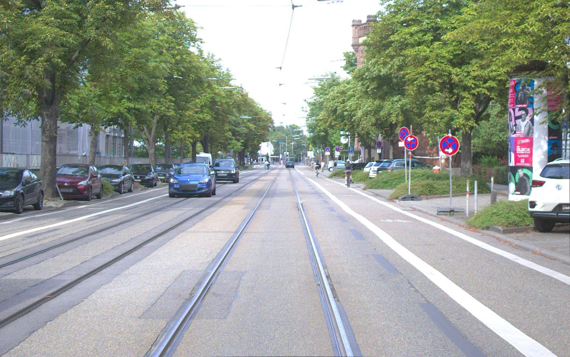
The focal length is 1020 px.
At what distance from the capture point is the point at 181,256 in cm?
1606

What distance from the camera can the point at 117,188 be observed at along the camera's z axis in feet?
155

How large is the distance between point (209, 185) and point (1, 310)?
32533 mm

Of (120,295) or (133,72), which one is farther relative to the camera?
(133,72)

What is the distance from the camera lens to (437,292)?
1201 centimetres

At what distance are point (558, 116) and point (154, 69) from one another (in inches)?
955

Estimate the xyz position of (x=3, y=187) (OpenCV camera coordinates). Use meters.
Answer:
(-8.53, 0.39, 31.00)

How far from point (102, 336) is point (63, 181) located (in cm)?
2982

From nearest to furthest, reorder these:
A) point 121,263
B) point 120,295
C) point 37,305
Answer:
point 37,305 → point 120,295 → point 121,263

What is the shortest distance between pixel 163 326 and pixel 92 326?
2.08ft

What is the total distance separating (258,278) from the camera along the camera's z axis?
13151mm

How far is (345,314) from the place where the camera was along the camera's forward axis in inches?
397

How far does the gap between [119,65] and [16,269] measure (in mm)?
28272

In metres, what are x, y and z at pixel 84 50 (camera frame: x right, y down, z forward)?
(-7.86, -4.87, 40.25)

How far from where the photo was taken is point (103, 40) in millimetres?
37504

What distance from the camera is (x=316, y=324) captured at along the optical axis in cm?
944

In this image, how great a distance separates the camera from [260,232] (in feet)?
71.8

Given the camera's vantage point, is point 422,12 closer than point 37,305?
No

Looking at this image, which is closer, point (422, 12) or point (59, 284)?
point (59, 284)

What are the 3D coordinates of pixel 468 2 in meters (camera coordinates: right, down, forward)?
(7.70, -7.11, 42.24)

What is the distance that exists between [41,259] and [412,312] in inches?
279

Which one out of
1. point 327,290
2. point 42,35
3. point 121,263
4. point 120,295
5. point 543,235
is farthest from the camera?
point 42,35

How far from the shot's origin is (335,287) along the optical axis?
12.1 meters
